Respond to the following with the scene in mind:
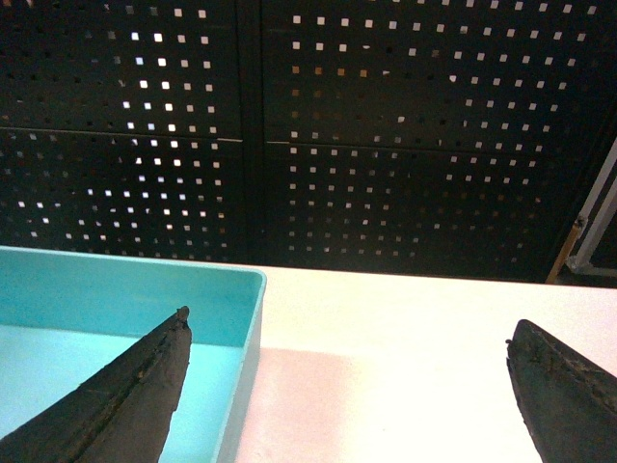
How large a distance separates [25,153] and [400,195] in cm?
71.7

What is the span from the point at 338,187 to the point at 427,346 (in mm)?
400

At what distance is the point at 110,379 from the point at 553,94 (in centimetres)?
78.5

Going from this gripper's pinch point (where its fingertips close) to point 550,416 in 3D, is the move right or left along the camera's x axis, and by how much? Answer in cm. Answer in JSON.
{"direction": "right", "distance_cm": 4.2}

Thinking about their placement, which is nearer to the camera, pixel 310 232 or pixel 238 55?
pixel 238 55

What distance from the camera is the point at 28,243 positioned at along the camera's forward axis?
0.835m

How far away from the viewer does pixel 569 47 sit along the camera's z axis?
2.016 ft

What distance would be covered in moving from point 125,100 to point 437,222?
0.625 meters

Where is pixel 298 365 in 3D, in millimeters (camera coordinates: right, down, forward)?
(-17, 127, 392)

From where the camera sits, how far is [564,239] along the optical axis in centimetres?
79.4

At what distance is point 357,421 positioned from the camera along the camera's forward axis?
1.137 feet

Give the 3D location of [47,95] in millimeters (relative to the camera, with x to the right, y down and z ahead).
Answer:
(-461, -250, 662)

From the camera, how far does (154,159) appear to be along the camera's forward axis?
721 mm

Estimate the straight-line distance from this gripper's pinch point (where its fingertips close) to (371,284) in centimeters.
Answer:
40.6

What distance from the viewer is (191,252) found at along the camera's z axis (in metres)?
0.834

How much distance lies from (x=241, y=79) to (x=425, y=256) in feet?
1.673

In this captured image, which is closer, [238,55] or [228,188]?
[238,55]

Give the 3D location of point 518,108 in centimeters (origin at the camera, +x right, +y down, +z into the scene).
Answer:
(35.5, -23.1, 66.9)

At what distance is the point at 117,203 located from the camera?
2.541 ft

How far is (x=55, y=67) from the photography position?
635 millimetres

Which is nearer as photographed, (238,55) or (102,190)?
(238,55)

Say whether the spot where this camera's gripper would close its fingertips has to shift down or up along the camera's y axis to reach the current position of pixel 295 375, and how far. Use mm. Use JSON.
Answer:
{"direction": "down", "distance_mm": 111}

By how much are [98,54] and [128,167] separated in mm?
196

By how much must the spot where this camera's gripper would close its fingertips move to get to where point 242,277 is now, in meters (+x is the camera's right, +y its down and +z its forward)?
(-0.074, 0.010, 0.247)

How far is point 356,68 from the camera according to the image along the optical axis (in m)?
0.625
